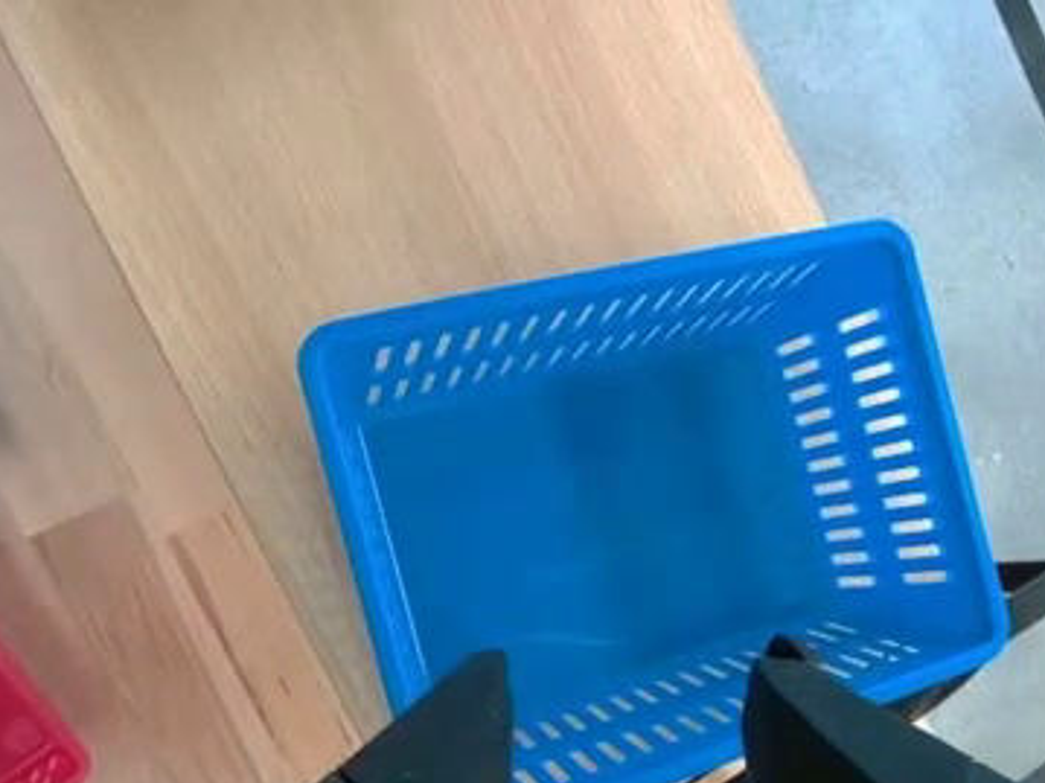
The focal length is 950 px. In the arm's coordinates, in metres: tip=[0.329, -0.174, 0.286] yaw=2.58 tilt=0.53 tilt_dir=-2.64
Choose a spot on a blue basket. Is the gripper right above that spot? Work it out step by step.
Blue basket: pixel (647, 510)
Going straight down, the gripper lands at: (429, 648)
Error right in the picture ≈ 0.062 m
Error up in the picture ≈ 0.039 m
Picture right, in the arm's axes = (cos(yaw), sin(yaw)) = (cos(2.58), sin(2.58)) = (-0.846, 0.533)
Picture up, in the arm's axes = (-sin(yaw), cos(yaw)) = (-0.533, -0.846)
Move = error right × picture right + error up × picture up = 0.062 × (-0.846, 0.533) + 0.039 × (-0.533, -0.846) = (-0.073, 0.000) m
New position = tip + move = (0.329, -0.174) + (-0.073, 0.000) = (0.256, -0.174) m
Length of the move = √((-0.073)² + 0.000²) = 0.073 m
Lined up (within 0.02 m)? 0.073 ≥ 0.02, so no
